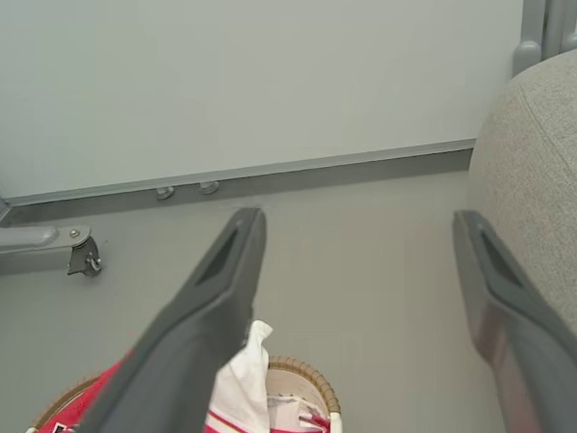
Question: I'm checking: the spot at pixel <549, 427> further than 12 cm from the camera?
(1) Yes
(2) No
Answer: 2

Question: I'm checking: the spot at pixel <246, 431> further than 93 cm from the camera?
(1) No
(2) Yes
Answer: 1

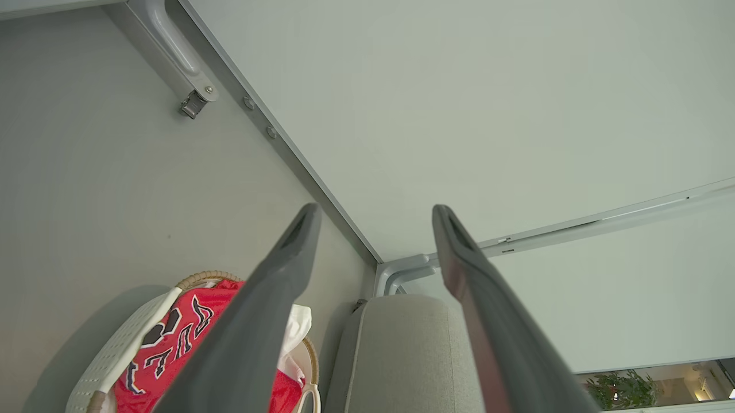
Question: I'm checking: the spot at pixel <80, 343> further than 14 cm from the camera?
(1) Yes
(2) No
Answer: 1

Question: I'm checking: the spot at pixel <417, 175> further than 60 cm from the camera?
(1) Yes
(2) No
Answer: 1

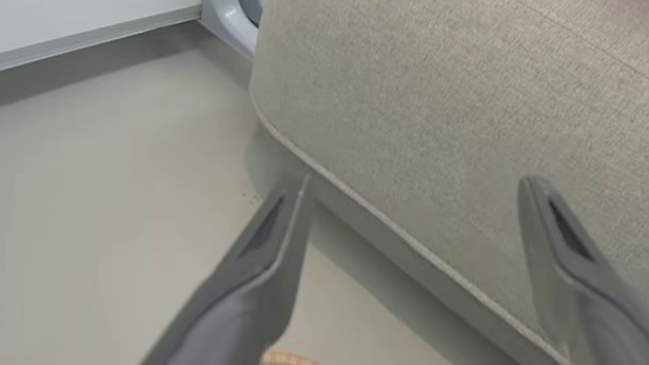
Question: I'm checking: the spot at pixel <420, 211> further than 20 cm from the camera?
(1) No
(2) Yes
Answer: 2

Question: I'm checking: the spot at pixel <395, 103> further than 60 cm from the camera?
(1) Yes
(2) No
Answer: 2

